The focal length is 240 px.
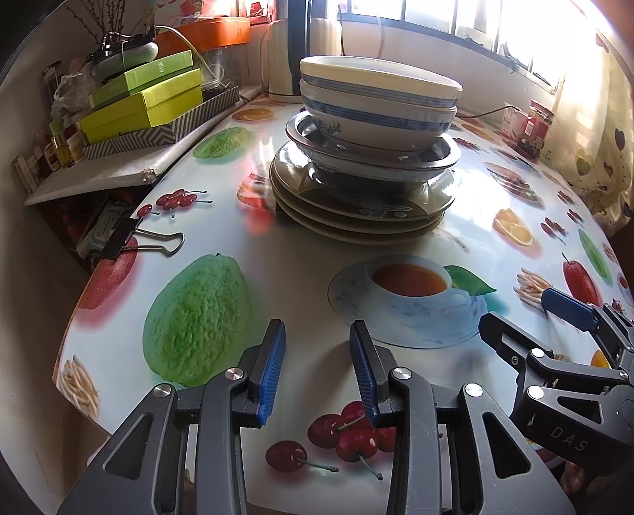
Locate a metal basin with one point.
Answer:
[372,155]

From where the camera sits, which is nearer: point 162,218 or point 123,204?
point 162,218

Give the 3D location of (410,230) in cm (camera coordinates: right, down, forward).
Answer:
(6.1, -2.2, 14.5)

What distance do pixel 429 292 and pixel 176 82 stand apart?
46.6 centimetres

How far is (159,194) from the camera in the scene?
21.0cm

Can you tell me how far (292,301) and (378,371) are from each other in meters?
0.075

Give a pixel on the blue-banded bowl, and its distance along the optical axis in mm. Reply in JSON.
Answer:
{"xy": [377, 123], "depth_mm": 112}

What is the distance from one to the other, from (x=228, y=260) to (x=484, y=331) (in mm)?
171

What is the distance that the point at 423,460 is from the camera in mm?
39

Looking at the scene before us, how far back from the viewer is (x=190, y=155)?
255 mm

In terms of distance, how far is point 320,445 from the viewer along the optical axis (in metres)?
0.093

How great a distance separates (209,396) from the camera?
6.4 cm

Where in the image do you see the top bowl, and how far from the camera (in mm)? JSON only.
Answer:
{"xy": [380, 85], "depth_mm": 94}

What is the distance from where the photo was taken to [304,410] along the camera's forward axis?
10.4 centimetres

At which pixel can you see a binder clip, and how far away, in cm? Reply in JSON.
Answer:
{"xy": [150, 237], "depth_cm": 17.4}

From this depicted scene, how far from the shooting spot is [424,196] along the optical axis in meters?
0.150

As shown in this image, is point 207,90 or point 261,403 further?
point 207,90

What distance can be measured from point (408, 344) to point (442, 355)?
2.3 centimetres

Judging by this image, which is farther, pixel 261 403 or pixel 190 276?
pixel 190 276

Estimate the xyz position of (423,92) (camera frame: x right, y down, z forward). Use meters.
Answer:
(0.056, -0.089, 0.093)

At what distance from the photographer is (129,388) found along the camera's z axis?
101 mm
